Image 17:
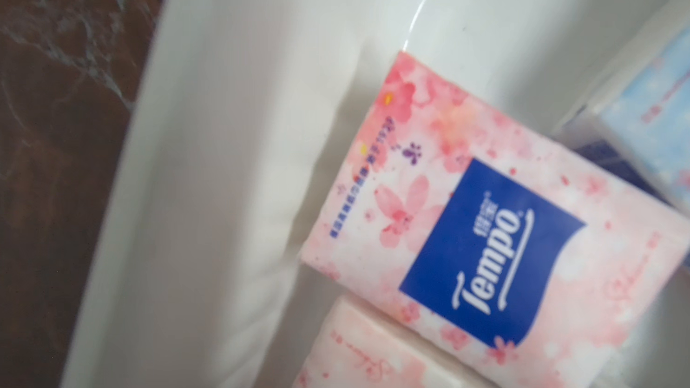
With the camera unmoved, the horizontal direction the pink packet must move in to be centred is left.
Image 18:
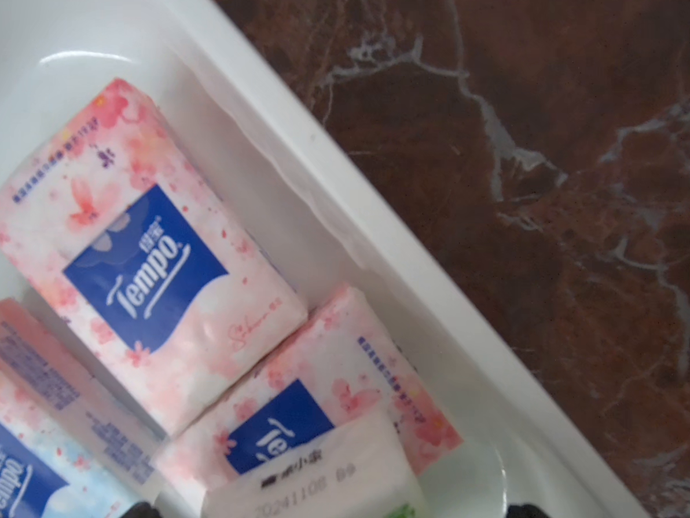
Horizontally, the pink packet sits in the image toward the left.
